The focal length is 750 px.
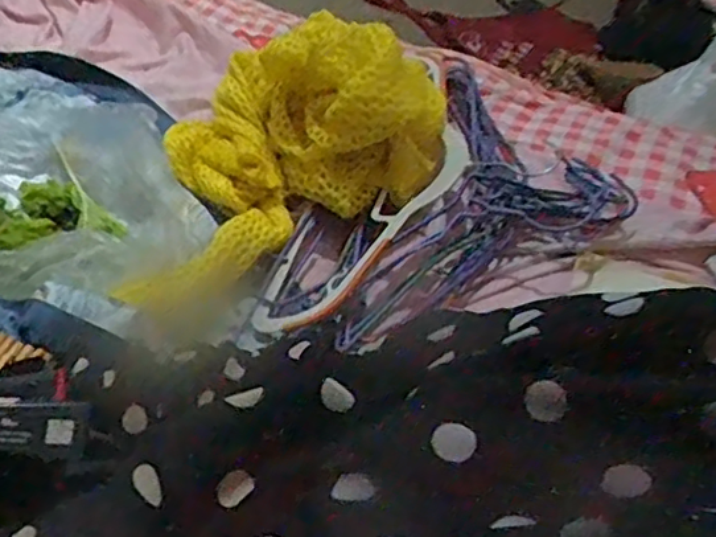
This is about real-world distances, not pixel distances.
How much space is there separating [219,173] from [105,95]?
19.4 cm

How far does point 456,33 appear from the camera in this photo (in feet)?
6.966

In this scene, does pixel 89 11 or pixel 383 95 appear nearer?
pixel 383 95

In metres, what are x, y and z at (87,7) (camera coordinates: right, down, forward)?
(-0.327, -0.316, 0.907)

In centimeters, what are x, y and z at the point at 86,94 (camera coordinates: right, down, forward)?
(-27.3, -17.5, 75.5)

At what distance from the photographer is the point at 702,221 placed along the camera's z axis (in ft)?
2.306

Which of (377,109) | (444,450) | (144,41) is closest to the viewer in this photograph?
(444,450)

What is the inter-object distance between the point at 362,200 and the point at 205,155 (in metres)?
0.151

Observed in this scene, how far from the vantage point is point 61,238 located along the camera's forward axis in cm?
54.7

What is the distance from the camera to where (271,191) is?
0.662 m

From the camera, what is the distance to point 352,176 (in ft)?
2.159

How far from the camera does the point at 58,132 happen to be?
2.248 feet

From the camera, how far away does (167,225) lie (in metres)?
0.647

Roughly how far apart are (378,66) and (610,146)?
29.4cm

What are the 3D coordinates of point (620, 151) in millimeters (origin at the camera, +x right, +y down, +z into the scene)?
(271, -121, 774)

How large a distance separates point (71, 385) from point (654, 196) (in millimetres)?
582

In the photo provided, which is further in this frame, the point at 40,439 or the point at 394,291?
the point at 394,291

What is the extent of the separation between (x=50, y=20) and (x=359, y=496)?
33.13 inches

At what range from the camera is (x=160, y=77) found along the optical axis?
2.717 ft

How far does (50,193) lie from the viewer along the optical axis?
2.139 feet

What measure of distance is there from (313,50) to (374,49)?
0.058m

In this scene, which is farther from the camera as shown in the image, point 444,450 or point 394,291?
point 394,291

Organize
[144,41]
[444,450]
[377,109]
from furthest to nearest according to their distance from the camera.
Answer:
[144,41], [377,109], [444,450]
